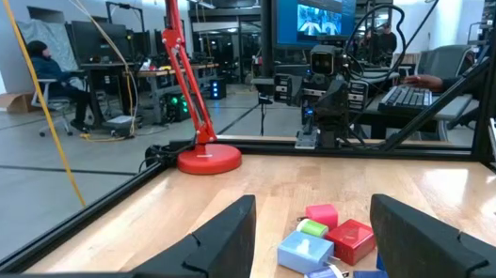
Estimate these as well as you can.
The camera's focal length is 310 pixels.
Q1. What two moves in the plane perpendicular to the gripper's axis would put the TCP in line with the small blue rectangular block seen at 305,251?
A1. right by 1.4 cm and down by 17.5 cm

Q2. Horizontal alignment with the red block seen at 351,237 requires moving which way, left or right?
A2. right

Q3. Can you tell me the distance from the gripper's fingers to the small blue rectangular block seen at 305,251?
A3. 26.4 cm

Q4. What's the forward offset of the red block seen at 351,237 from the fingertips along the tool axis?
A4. 22.6 cm

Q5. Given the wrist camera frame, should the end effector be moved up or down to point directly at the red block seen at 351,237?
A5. down

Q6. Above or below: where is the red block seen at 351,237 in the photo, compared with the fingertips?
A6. below

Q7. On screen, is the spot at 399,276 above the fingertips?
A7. no

